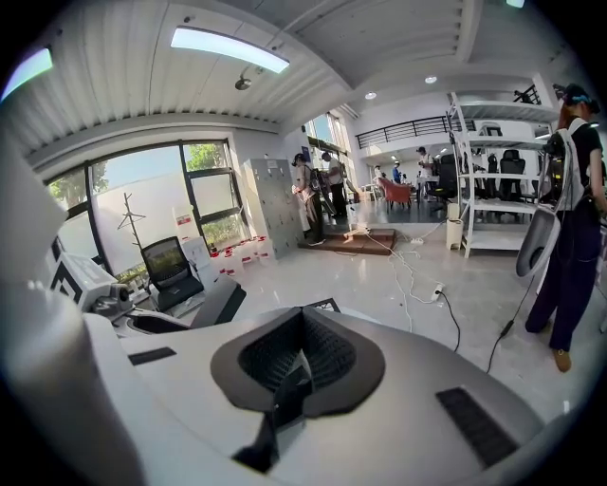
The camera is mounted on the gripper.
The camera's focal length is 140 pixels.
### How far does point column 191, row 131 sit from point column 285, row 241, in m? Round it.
2.58

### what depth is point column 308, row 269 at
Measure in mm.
2008

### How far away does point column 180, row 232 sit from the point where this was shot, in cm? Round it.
156

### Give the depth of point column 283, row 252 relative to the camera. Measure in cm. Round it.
266

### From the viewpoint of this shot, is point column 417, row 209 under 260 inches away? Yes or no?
yes

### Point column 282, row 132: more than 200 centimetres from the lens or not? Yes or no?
yes

